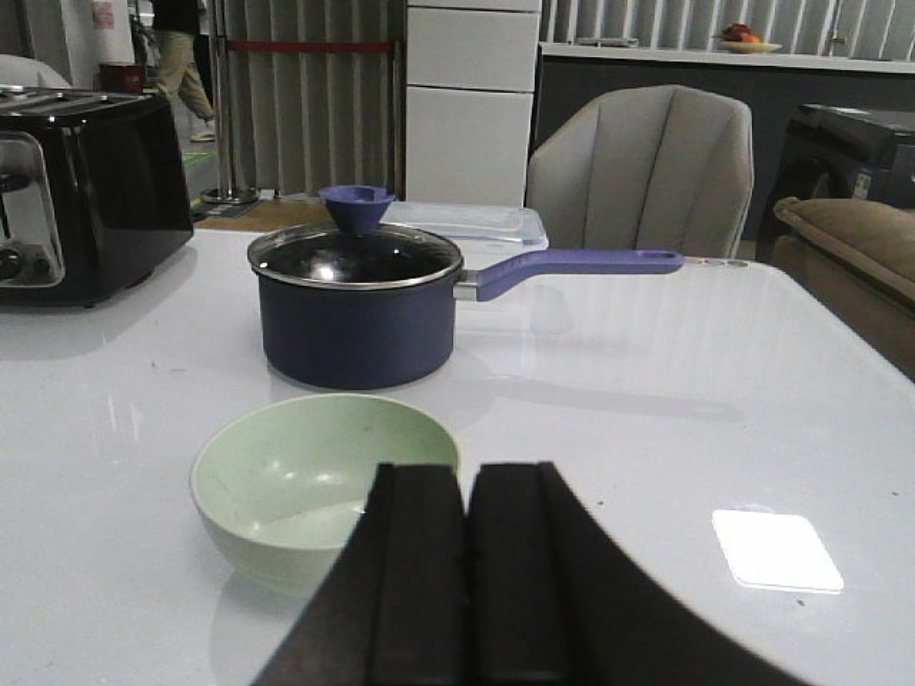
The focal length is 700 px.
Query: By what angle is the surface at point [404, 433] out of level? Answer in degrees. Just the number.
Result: 73
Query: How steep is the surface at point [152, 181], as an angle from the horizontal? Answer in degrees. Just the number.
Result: 88
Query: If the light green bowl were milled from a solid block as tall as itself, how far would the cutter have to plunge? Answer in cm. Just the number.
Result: 5.3
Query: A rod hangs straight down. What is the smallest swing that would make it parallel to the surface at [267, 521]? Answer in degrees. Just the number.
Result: 86
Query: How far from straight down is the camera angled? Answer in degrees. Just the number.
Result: 66
